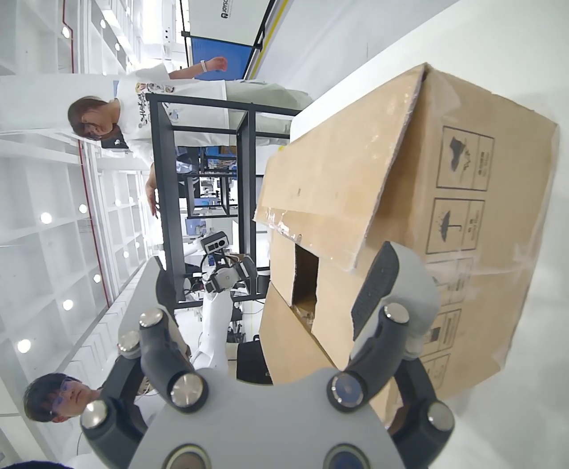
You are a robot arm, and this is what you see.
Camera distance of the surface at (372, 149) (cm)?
12.6 cm or so.

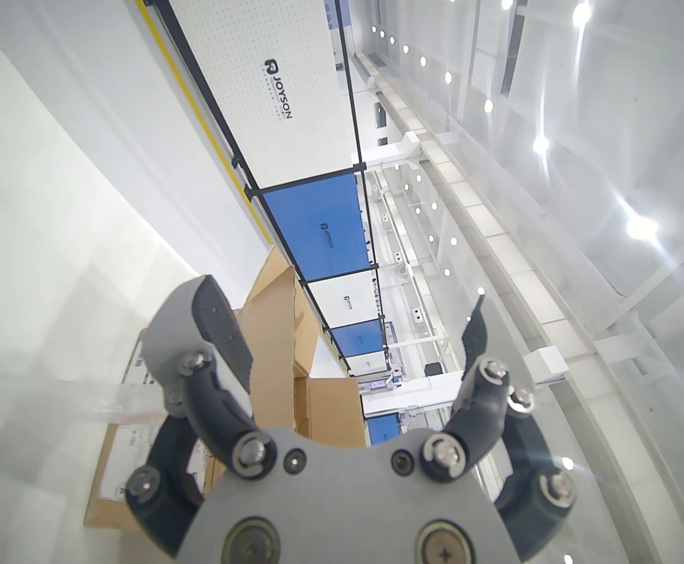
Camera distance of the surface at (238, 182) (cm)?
219.7 cm or so.

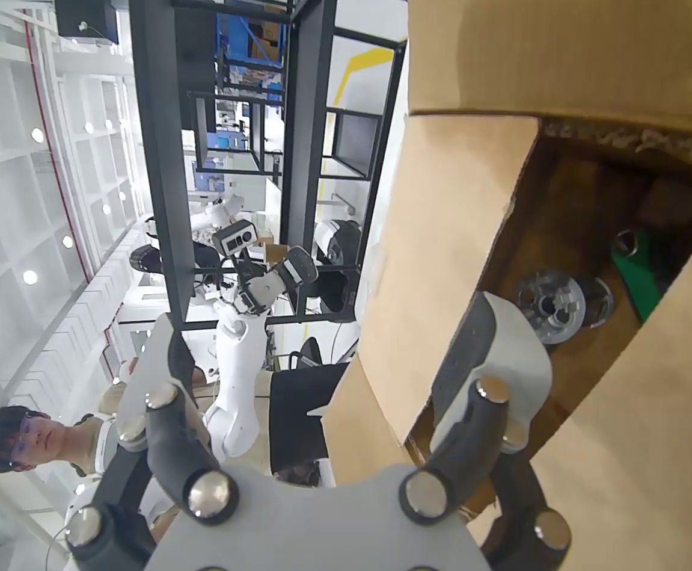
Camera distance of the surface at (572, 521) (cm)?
11.6 cm or so.

